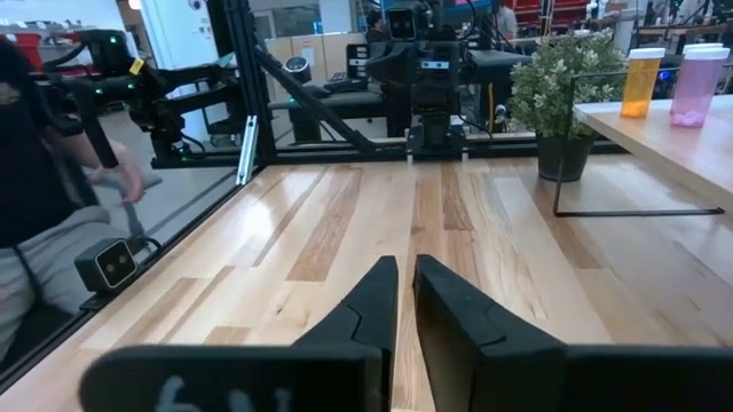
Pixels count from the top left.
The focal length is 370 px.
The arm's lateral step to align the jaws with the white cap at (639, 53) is twenty-four centimetres right.
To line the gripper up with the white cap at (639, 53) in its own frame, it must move seven centimetres up.
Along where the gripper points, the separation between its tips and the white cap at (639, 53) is twenty-eight centimetres.
